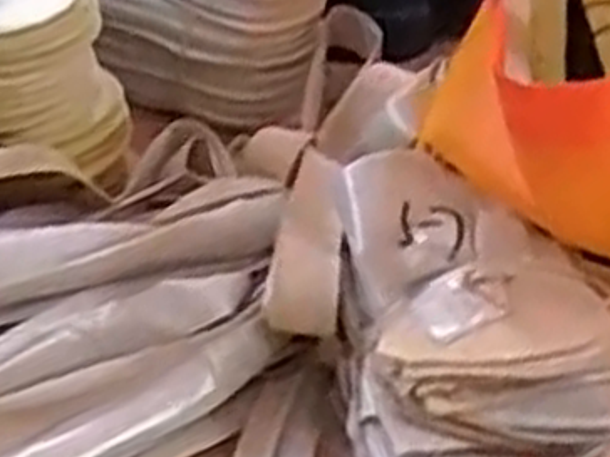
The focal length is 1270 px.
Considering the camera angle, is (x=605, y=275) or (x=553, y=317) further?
(x=605, y=275)

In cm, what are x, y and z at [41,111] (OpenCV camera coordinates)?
(-11.8, -5.2, 56.3)

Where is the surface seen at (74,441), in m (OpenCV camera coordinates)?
(-0.087, 0.080, 0.483)

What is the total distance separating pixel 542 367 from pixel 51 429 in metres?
0.182

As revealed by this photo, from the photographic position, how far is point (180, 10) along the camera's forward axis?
0.673m

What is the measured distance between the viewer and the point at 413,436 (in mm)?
475

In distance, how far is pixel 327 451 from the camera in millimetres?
507

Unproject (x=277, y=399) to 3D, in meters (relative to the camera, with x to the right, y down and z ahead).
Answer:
(-0.012, 0.070, 0.536)

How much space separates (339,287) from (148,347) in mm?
81

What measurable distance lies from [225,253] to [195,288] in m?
0.023

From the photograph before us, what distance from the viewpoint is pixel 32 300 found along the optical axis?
1.623 ft

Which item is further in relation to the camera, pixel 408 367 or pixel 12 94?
pixel 12 94

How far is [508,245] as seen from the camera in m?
0.517

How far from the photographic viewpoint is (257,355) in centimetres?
51.9

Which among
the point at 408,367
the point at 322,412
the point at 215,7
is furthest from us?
the point at 215,7

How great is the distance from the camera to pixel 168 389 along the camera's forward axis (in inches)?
19.69

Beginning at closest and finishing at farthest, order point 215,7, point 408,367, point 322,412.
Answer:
point 408,367 → point 322,412 → point 215,7

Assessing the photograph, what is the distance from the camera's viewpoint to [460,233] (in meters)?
0.512

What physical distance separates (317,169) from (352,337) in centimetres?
8.3

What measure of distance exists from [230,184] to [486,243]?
0.433 feet

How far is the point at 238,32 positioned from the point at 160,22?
0.141ft

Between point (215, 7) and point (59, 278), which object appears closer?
point (59, 278)

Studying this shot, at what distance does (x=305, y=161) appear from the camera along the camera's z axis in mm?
576
